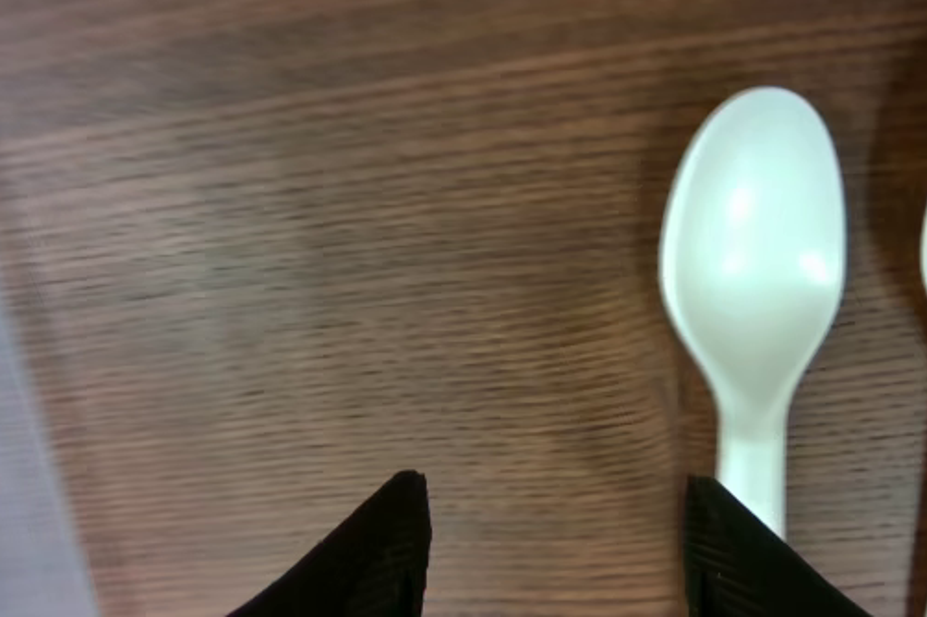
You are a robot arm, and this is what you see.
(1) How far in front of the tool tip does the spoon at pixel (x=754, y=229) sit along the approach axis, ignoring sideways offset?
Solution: 3.2 cm.
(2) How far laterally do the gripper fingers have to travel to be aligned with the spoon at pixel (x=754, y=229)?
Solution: Right 3.6 cm.
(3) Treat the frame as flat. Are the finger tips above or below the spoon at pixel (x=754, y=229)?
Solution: Below.
